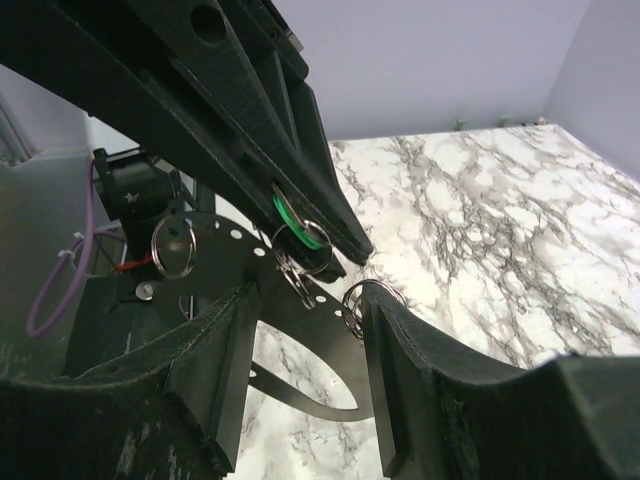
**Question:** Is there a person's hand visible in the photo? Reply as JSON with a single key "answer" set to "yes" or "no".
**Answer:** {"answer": "no"}

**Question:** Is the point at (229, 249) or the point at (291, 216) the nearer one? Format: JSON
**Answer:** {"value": "point at (291, 216)"}

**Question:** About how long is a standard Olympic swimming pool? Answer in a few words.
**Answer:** 50 metres

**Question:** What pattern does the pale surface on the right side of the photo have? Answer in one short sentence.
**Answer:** It has a white marble pattern with grey-brown veins.

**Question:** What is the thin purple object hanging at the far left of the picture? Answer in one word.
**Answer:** Cable

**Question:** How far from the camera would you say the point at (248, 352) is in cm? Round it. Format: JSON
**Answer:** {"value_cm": 13}

